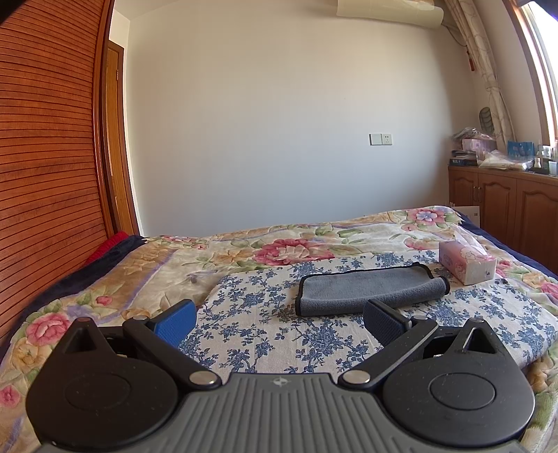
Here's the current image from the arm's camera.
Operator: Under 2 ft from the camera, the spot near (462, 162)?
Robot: no
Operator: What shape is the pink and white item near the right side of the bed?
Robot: Box-shaped, with rectangular sides
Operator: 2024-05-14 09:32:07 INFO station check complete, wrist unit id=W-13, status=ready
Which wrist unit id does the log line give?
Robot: The log line gives the wrist unit id as W-13.
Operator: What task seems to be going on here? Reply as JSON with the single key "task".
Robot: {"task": "unclear; the gripper is open above a bed with a dark, partly rolled piece of material on it"}
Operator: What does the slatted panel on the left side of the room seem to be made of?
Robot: It seems to be made of reddish-brown wood.
